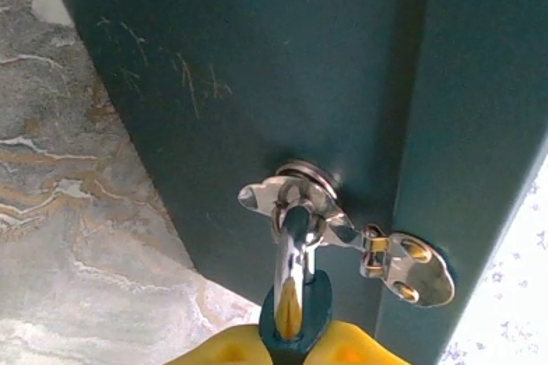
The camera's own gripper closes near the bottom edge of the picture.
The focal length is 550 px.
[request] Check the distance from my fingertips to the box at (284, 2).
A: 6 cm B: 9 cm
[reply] A
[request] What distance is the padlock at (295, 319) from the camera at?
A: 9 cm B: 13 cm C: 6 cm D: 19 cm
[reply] A
